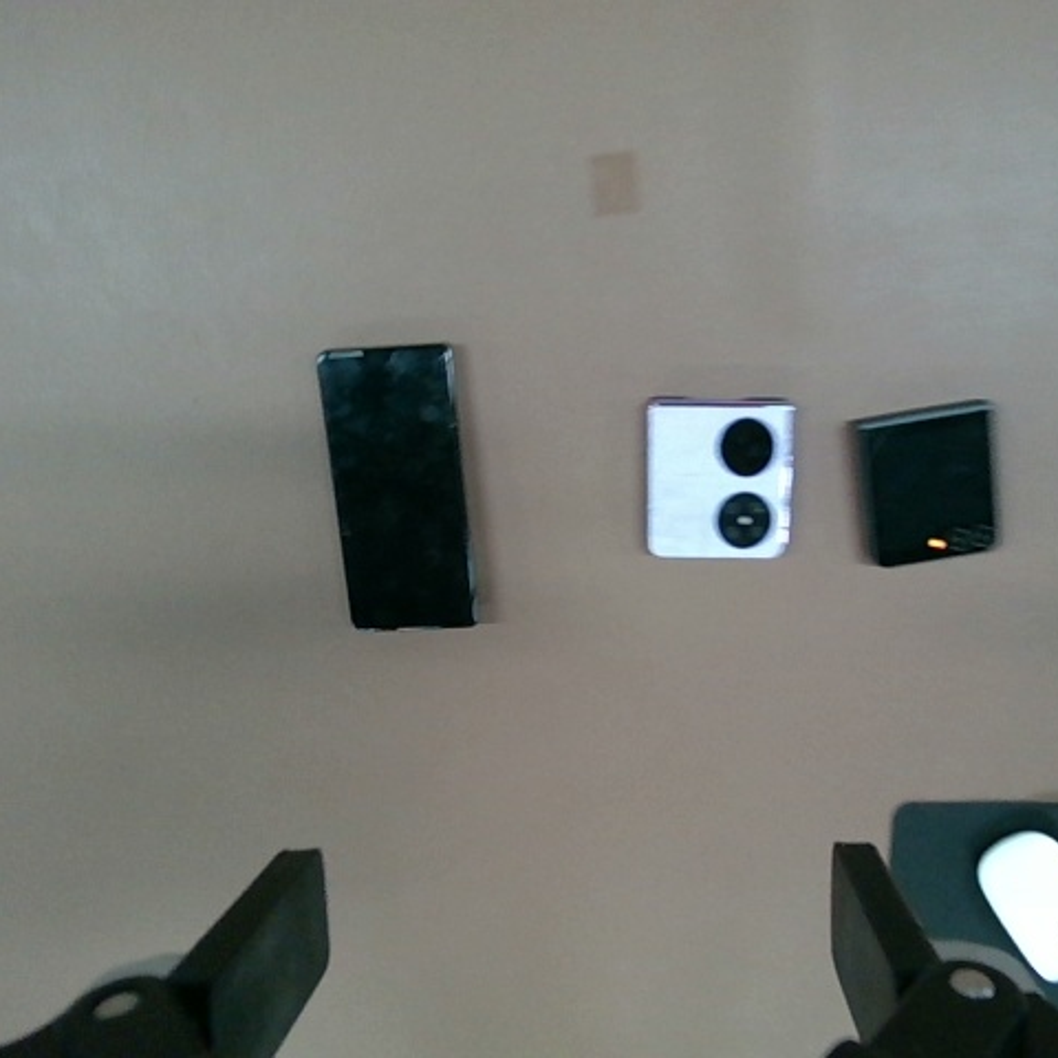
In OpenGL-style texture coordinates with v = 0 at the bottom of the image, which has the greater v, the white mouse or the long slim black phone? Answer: the long slim black phone
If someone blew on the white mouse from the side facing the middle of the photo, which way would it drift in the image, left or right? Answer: right
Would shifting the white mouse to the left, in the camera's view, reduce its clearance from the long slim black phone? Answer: yes
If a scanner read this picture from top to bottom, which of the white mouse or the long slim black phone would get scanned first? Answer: the long slim black phone
